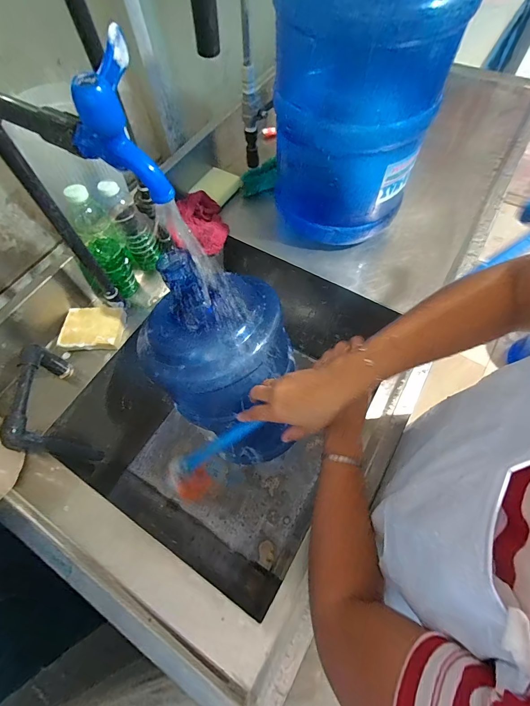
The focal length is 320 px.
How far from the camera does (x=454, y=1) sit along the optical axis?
1.165ft

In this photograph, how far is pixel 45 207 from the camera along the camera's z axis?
15.82 inches

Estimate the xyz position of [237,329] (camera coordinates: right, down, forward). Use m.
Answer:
(-0.042, -0.035, 0.496)

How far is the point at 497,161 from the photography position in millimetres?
752

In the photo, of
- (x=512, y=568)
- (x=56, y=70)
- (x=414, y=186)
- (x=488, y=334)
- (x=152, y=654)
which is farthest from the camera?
(x=414, y=186)

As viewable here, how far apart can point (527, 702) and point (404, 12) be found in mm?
562

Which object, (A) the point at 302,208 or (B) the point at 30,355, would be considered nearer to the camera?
(B) the point at 30,355

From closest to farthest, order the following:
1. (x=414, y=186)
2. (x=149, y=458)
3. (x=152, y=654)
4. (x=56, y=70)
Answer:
1. (x=152, y=654)
2. (x=56, y=70)
3. (x=414, y=186)
4. (x=149, y=458)

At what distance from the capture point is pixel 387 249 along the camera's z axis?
67.1 centimetres

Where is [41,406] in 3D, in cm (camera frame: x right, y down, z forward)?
(-56.3, 13.6, 81.2)

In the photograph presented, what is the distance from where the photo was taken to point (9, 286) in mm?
624

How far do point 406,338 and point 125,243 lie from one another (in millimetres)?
523

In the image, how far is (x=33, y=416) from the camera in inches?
31.19

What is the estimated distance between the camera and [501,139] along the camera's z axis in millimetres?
803

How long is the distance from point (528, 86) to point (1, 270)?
137.0 centimetres

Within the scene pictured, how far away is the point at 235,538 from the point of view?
742 mm

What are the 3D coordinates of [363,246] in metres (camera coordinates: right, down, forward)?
(0.206, -0.223, 0.675)

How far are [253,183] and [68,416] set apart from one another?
606 mm

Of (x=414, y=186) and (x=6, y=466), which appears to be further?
(x=414, y=186)

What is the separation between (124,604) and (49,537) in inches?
5.65

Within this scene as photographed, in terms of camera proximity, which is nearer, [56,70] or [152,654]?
[152,654]

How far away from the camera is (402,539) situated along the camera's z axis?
253mm

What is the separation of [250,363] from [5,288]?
0.516m
